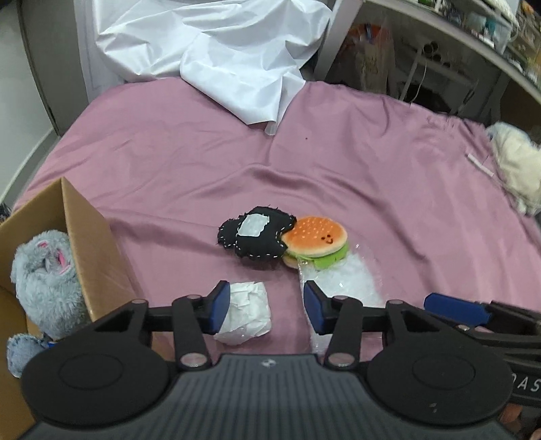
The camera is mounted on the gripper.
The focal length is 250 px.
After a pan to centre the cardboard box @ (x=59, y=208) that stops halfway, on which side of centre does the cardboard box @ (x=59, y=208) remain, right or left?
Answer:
left
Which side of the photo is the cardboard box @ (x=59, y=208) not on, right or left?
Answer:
right
